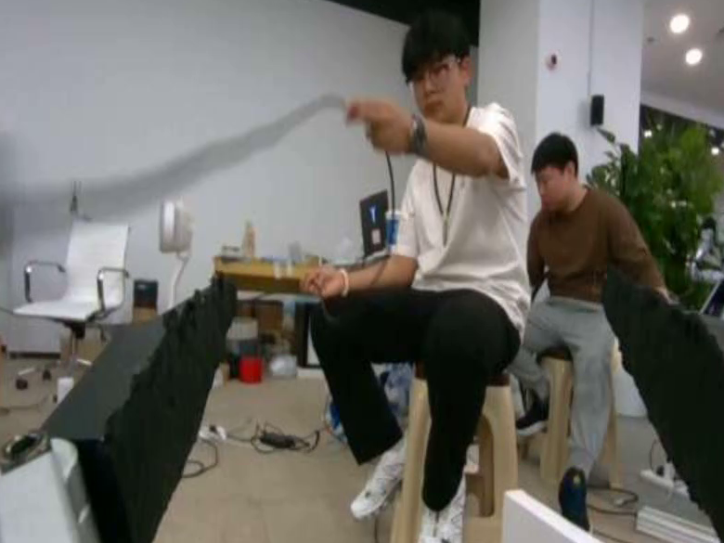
Q1. What's the distance to the surface at [189, 141] from the camera position?
1) 4.65 meters
2) 2.83 meters
3) 1.73 meters
A1. 1) 4.65 meters

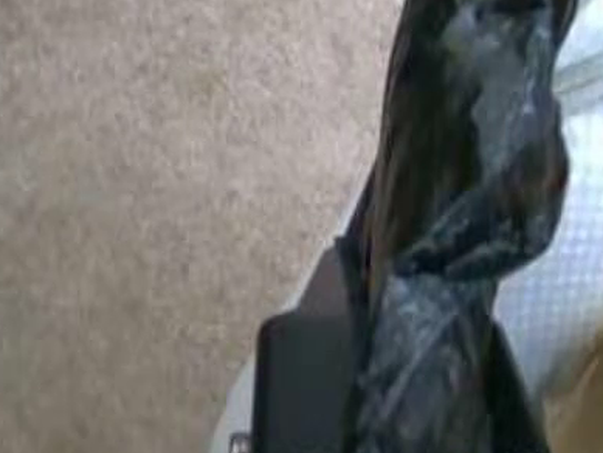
Q2. What's the distance to the surface at [73, 114] from the camera position?
1) 0.46 meters
2) 0.32 meters
3) 0.22 meters
4) 0.66 meters
A2. 1) 0.46 meters

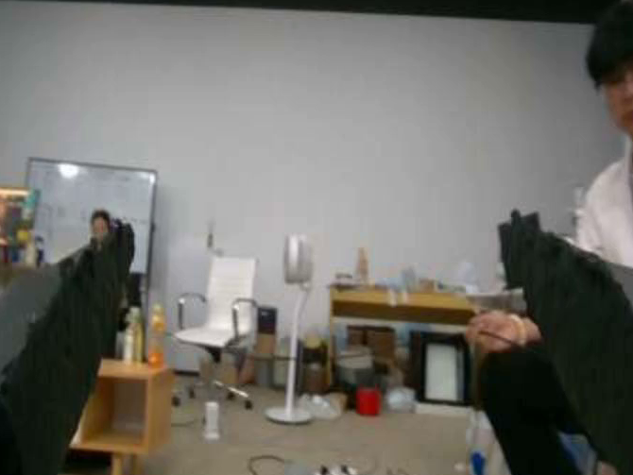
Q3. What's the distance to the surface at [388, 379] from the camera position?
1) 1.35 meters
2) 2.34 meters
3) 4.04 meters
A3. 3) 4.04 meters

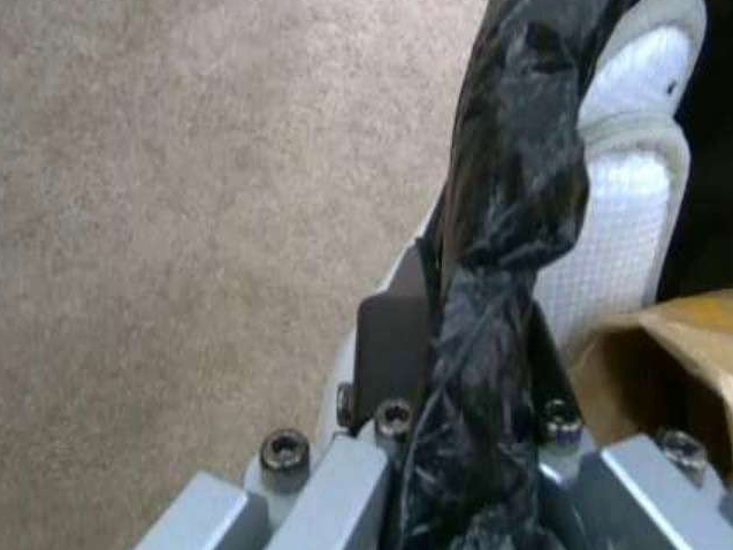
Q4. What's the distance to the surface at [237, 307] from the camera position?
1) 0.23 meters
2) 0.44 meters
A4. 2) 0.44 meters

